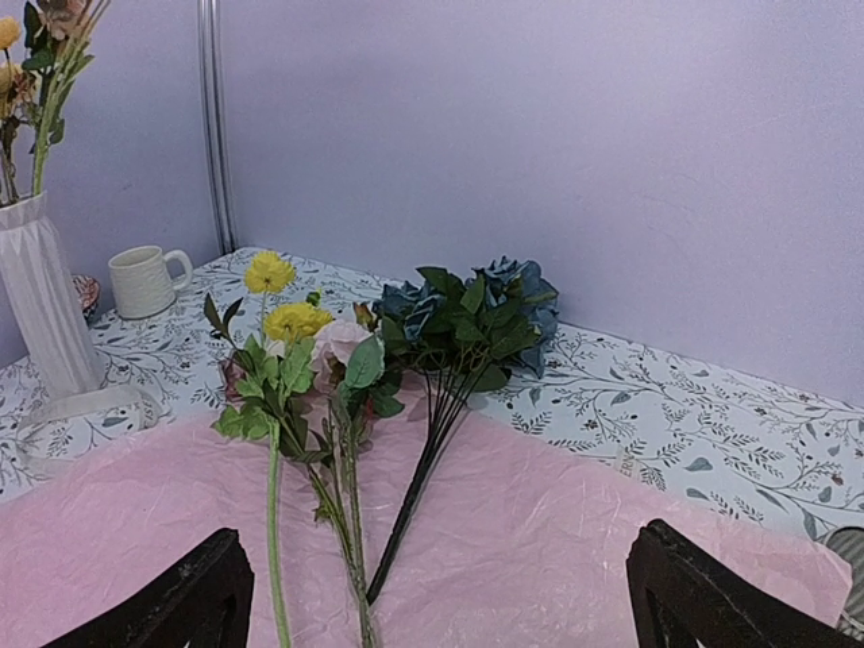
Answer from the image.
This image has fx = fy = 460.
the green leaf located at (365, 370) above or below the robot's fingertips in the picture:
above
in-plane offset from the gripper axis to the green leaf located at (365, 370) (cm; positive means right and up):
-6.3, -13.0
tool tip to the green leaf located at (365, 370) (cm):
32.9
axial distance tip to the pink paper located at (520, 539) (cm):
14.6
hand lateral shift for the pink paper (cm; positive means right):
6.2
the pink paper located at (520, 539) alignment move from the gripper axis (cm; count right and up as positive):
6.2, -18.6
